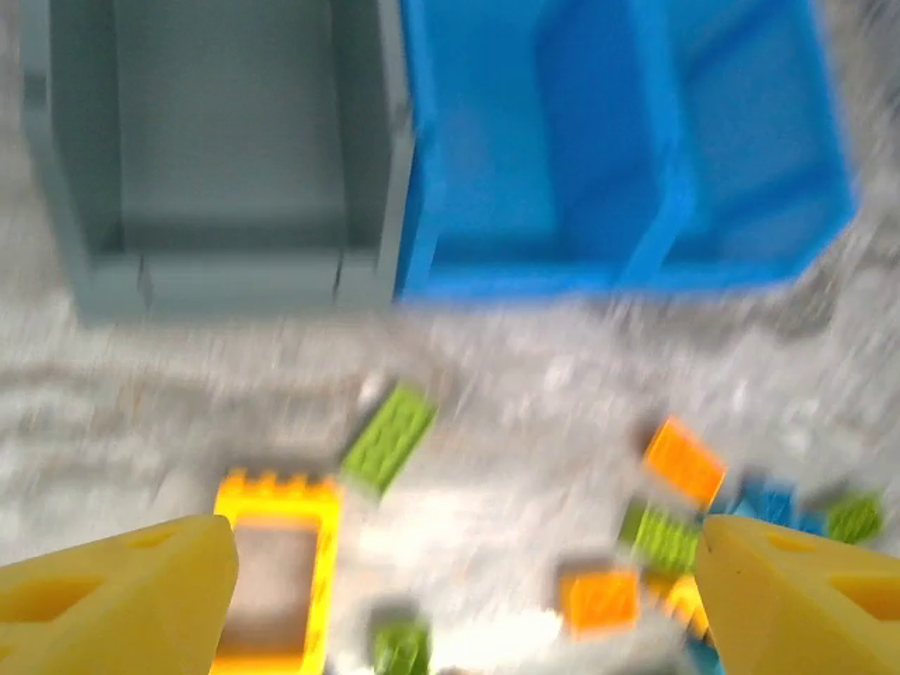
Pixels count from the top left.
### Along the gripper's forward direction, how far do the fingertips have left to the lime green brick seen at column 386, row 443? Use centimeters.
20.9cm.

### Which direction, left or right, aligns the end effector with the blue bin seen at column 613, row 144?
Confirmed: right.

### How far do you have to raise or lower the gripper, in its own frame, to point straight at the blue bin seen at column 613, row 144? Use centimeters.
The gripper should go 3.3cm up.

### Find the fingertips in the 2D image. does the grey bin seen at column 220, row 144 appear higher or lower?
In the 2D image, the grey bin seen at column 220, row 144 appears higher than the fingertips.

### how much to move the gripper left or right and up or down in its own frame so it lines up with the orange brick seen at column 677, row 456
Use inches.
You'd move 6.1in to the right and 6.9in down.

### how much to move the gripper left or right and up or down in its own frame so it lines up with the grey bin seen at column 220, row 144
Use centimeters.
Move 14.9cm to the left and 3.4cm up.

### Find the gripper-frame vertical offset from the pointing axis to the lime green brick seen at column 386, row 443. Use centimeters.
It's 13.3cm down in the gripper's frame.

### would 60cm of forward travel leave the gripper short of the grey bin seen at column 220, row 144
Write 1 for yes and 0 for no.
0

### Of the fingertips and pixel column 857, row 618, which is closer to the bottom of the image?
Pixel column 857, row 618 is nearer the bottom of the image than the fingertips.

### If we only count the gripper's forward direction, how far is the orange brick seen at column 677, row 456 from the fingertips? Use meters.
Still 0.254m.

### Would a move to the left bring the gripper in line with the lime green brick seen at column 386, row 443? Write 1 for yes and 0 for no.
1

